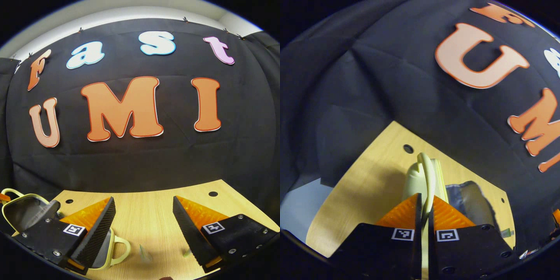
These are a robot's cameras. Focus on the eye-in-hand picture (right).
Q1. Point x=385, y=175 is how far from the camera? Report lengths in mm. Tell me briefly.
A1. The camera is separated from point x=385, y=175 by 387 millimetres.

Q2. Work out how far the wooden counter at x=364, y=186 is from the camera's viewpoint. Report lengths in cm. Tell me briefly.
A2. The depth of the wooden counter at x=364, y=186 is 30.4 centimetres.

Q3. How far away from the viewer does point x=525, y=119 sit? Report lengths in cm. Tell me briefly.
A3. From where the picture was taken, point x=525, y=119 is about 43.2 centimetres away.

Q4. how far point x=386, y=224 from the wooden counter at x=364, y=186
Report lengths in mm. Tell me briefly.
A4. The real-world distance between point x=386, y=224 and the wooden counter at x=364, y=186 is approximately 278 millimetres.

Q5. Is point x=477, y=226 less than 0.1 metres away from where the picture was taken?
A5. yes

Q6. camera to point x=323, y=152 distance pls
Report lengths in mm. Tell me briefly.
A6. Relative to the camera, point x=323, y=152 sits at a depth of 615 millimetres.

